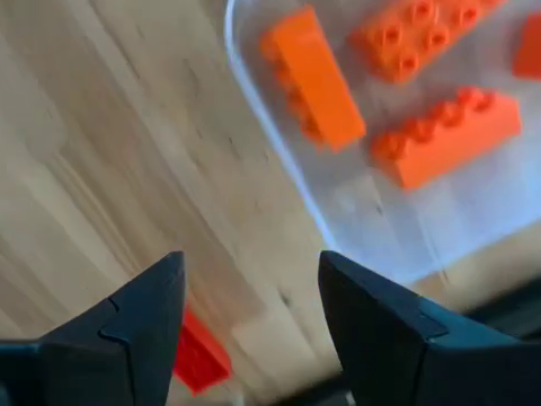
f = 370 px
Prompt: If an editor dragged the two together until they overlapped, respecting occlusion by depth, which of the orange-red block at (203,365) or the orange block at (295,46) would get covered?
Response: the orange-red block

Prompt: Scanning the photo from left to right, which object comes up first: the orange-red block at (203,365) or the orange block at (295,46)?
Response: the orange-red block

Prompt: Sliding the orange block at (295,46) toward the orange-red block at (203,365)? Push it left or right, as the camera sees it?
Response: left

